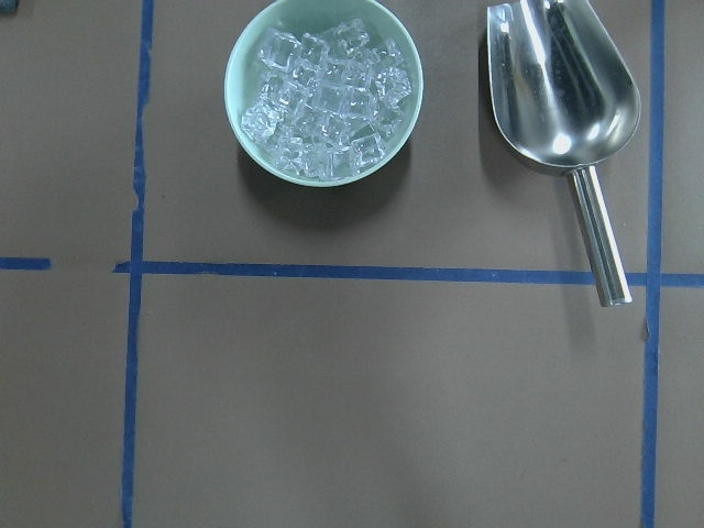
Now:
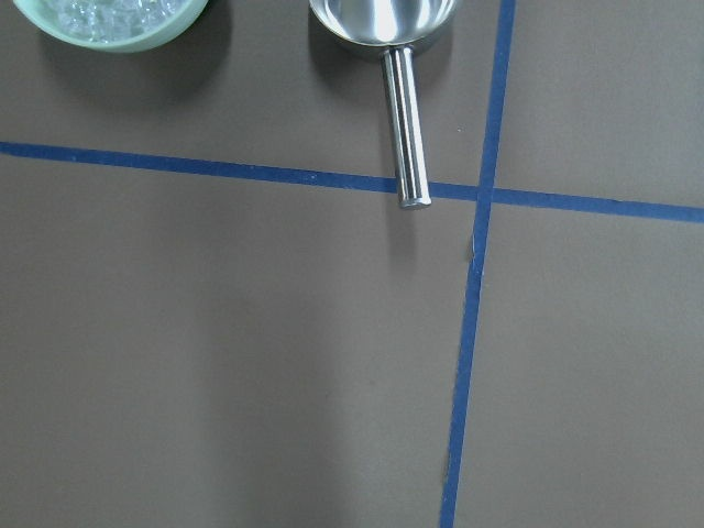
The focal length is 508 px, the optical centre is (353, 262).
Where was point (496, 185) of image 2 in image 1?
[663, 270]
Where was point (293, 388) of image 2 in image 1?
[490, 470]
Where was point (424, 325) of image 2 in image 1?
[608, 403]
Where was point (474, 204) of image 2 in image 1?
[644, 288]
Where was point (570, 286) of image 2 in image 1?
out of view
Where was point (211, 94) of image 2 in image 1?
[396, 208]
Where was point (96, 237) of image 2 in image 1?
[298, 342]
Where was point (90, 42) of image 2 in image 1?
[315, 181]
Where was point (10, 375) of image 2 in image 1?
[224, 475]
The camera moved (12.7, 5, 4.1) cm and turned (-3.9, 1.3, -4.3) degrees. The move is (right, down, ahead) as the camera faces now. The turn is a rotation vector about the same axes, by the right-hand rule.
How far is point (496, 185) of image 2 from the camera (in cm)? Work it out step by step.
In image 1: (663, 270)
Lens distortion: small
With the camera's turn undone = (663, 270) rotated by (3.9, -1.3, 4.3) degrees = (647, 258)
Parallax in x = 647 - 496 = 151 px
Pixels from centre = 647 - 353 = 294 px
Depth = (focal length × move right - pixels from centre × move ahead) / parallax = (508 × 12.7 - 294 × 4.1) / 151 = (6451.6 - 1205.4) / 151 = 5246.2 / 151 = 34.7 cm
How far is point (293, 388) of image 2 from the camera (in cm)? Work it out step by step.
In image 1: (490, 470)
Lens distortion: small
With the camera's turn undone = (490, 470) rotated by (3.9, -1.3, 4.3) degrees = (460, 439)
Parallax in x = 460 - 293 = 167 px
Pixels from centre = 460 - 353 = 107 px
Depth = (focal length × move right - pixels from centre × move ahead) / parallax = (508 × 12.7 - 107 × 4.1) / 167 = (6451.6 - 438.7) / 167 = 6012.9 / 167 = 36.0 cm
